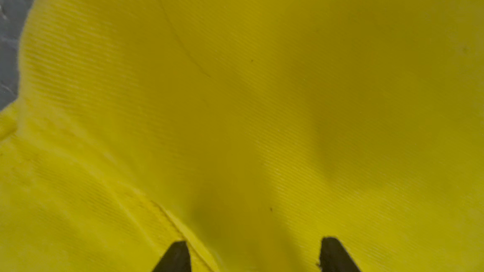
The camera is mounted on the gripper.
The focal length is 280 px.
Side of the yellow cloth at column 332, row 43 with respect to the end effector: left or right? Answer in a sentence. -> Aligning the TCP with the yellow cloth at column 332, row 43 requires a shift to the right.
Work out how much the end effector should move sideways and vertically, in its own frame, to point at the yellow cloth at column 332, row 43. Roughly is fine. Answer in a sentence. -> The in-plane displacement from the gripper axis to the yellow cloth at column 332, row 43 amounts to 0.03 metres to the right and 0.06 metres up.
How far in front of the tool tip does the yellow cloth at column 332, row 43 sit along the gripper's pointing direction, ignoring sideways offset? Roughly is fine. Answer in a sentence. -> Along the gripper's pointing direction, the yellow cloth at column 332, row 43 lies ahead of the fingertips by 0.04 metres.
